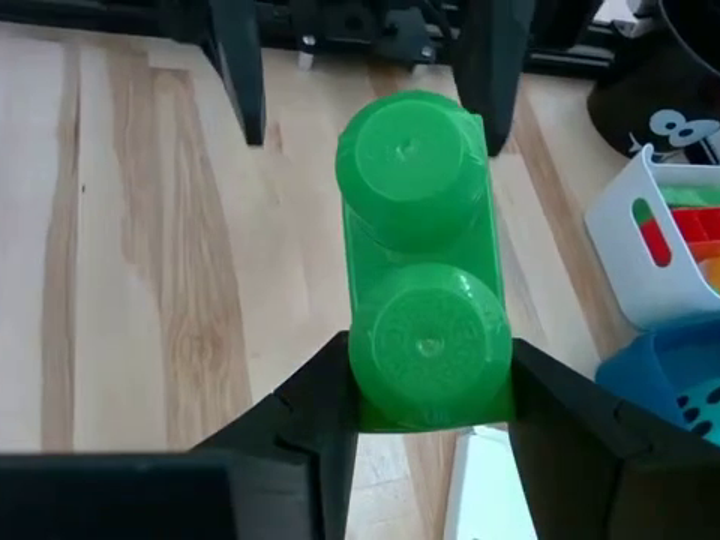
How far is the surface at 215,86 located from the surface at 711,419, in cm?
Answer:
About 41.8 cm
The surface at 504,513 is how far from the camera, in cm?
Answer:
About 27.9 cm
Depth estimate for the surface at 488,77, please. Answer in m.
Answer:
About 0.134 m
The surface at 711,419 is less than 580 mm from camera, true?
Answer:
Yep
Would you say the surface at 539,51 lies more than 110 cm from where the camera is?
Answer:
Nope
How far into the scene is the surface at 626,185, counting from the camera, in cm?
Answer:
About 38.6 cm
